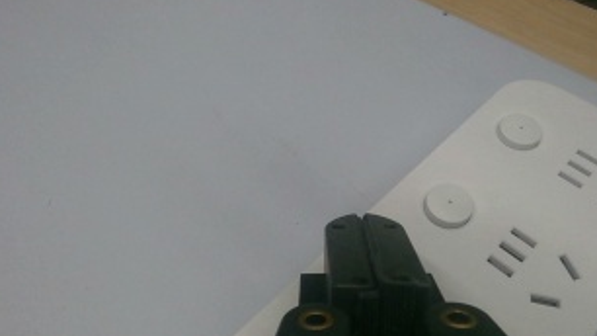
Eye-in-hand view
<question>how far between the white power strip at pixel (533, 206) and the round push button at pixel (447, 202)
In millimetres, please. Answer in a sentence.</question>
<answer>The white power strip at pixel (533, 206) and the round push button at pixel (447, 202) are 28 millimeters apart.</answer>
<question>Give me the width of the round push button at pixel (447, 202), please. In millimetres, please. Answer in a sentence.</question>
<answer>The real width of the round push button at pixel (447, 202) is roughly 15 millimeters.</answer>
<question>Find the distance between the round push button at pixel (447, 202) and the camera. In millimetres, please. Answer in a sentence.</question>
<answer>Along the camera's viewing axis, the round push button at pixel (447, 202) is 128 millimeters out.</answer>
